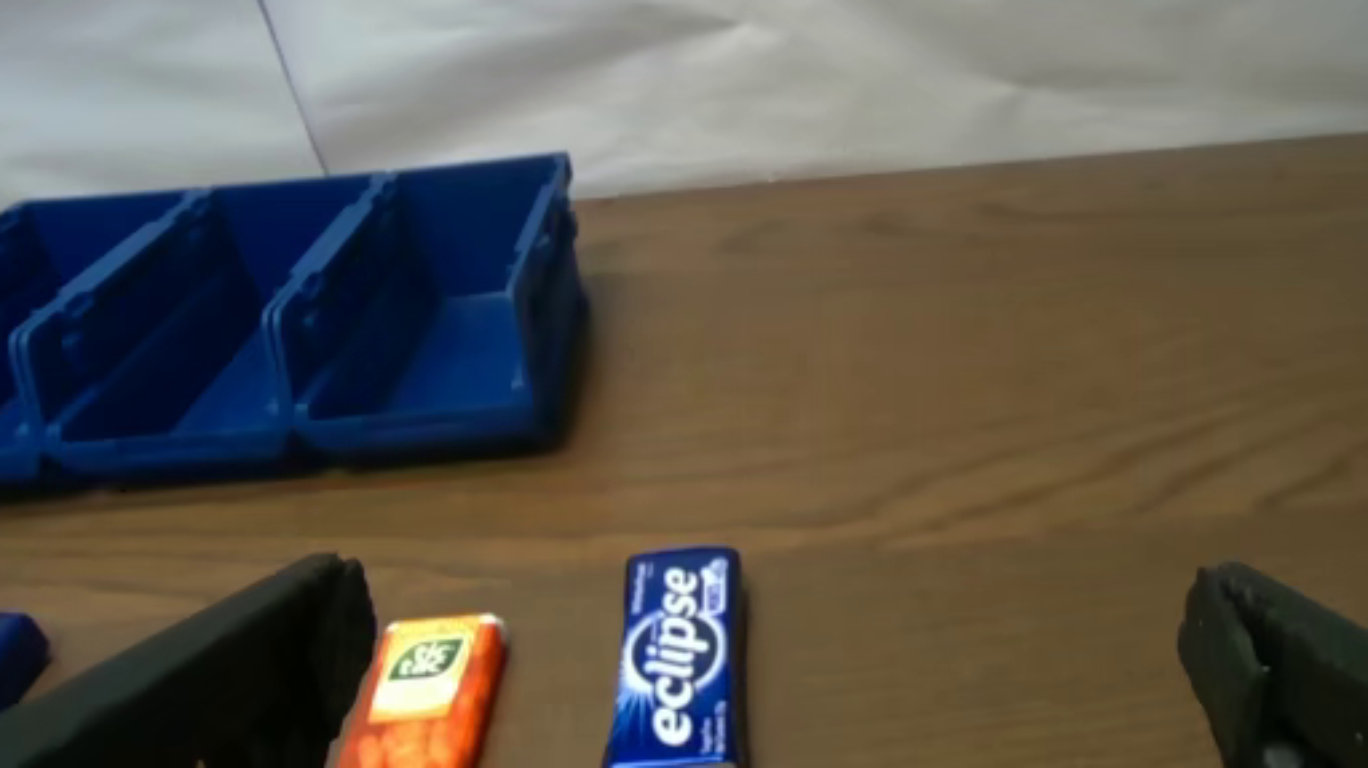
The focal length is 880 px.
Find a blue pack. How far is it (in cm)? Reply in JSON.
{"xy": [675, 659], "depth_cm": 25.9}
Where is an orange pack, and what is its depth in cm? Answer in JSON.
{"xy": [429, 683], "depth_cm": 26.5}
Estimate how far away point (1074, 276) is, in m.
0.478
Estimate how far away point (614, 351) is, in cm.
44.8
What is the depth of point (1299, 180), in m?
0.564
